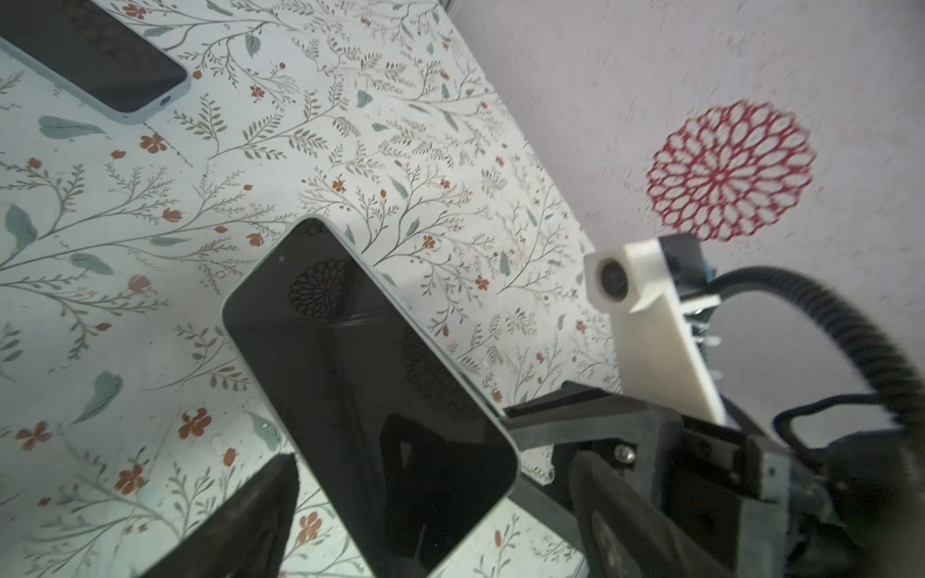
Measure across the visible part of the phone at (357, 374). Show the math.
True size ≈ 15.1 cm
Edges: (275, 244), (463, 539)
Size in pixels = √((463 − 275)² + (539 − 244)²) = 350 px
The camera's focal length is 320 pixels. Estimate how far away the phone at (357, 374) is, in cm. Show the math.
Distance from the camera = focal length × true size ÷ size in pixels = 320 × 15.1 ÷ 350 = 13.8 cm
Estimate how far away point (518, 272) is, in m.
0.411
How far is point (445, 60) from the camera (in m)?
0.517
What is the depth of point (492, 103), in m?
0.538
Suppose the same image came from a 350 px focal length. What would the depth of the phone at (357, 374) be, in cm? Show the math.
Distance from the camera = focal length × true size ÷ size in pixels = 350 × 15.1 ÷ 350 = 15.1 cm
